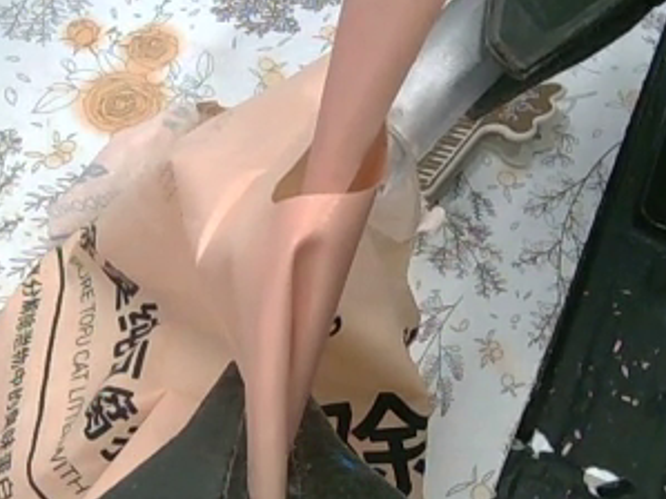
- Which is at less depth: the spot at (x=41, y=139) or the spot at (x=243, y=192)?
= spot at (x=243, y=192)
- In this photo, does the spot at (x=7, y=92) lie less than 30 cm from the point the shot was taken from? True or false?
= False
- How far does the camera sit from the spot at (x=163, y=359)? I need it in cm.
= 15.8
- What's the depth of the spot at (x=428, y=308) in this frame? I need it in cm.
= 38.8
